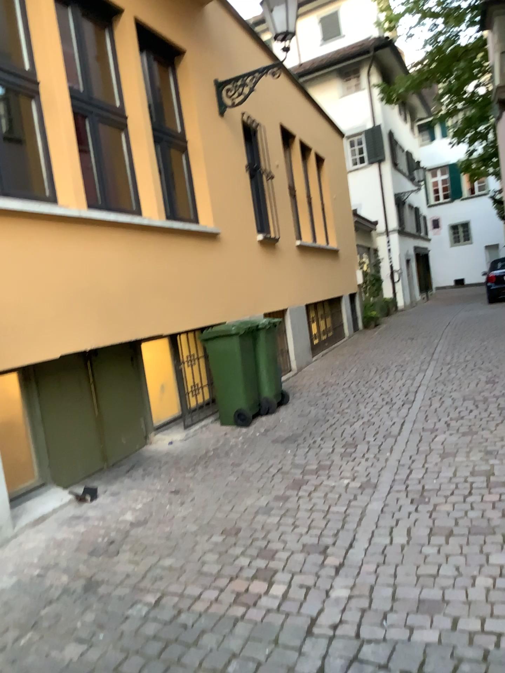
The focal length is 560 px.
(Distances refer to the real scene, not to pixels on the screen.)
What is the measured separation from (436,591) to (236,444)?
267cm

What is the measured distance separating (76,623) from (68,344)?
2122 mm

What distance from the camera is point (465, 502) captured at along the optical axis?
3139 mm

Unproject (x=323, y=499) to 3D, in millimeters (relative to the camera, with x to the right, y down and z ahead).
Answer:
(450, 1063, 3484)

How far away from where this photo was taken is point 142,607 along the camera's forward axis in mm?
2482

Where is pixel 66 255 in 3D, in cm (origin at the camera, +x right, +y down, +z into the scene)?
(-138, -55, 414)

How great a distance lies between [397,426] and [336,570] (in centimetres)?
237

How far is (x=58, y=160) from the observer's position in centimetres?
440

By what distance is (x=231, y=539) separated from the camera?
307cm

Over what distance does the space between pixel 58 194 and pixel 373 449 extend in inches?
124

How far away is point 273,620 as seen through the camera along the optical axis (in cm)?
230

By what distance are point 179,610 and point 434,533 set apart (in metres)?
1.32

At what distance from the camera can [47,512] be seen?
12.1 ft

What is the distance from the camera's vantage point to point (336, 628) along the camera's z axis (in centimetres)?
221

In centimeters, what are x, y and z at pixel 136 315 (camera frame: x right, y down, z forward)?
(-100, -12, 489)

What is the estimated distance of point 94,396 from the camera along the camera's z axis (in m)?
4.73

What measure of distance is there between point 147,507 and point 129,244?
7.53ft

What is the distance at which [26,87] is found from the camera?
4199 millimetres

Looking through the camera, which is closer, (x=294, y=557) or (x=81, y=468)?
(x=294, y=557)
